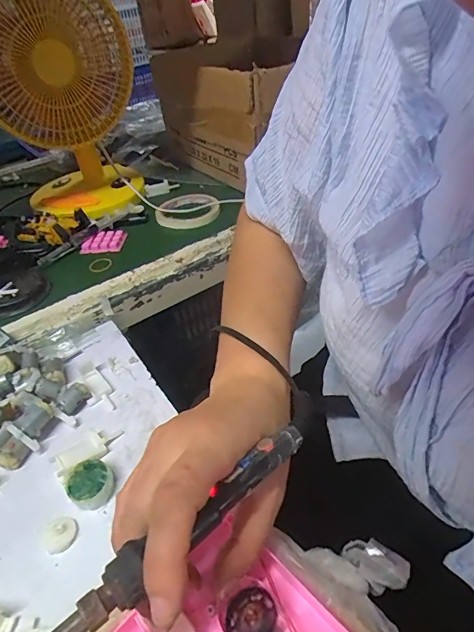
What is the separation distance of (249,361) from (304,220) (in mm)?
123

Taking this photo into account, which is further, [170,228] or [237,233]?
[170,228]

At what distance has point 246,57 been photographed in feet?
3.760

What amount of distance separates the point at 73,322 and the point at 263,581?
12.80 inches

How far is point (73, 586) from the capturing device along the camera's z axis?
277 mm

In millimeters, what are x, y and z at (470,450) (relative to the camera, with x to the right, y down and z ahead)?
(121, 70, 225)

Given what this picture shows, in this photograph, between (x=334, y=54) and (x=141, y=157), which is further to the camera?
(x=141, y=157)

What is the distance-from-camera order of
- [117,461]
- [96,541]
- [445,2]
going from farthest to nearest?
[117,461] > [96,541] > [445,2]

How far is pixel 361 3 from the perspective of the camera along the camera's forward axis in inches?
8.83

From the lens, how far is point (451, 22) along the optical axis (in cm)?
18.4

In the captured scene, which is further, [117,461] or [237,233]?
[237,233]

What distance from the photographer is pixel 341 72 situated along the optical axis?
0.239 meters

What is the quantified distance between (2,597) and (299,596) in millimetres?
194

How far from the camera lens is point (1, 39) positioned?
0.532m

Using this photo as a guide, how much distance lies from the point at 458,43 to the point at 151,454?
246 mm

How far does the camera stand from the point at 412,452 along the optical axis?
0.821 feet

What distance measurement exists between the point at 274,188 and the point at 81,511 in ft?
0.959

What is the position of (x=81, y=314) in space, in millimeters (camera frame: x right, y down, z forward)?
(-177, -2, 467)

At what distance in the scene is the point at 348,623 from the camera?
22.3 cm

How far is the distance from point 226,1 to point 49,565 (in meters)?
1.437

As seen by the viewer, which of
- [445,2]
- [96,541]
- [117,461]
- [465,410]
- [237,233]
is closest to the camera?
[445,2]

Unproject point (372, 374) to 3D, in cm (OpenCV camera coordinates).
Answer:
(8.3, 3.5, 26.1)

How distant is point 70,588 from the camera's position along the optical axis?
0.277 metres
